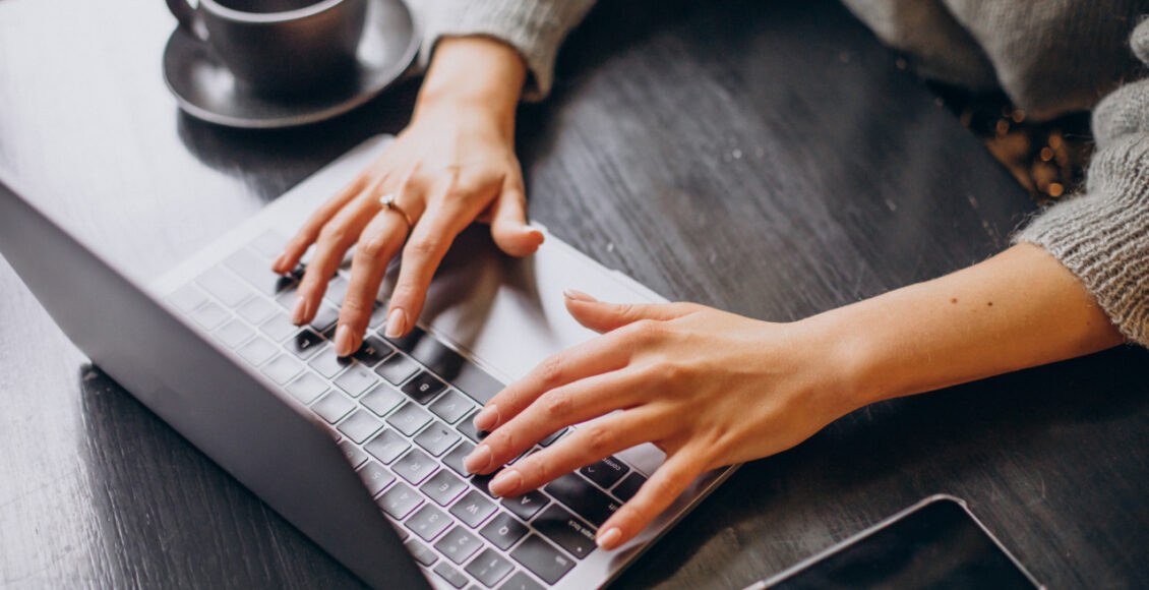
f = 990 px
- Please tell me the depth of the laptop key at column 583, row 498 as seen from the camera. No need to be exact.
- Approximately 43cm.
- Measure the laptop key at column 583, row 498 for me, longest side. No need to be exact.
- Approximately 3cm.
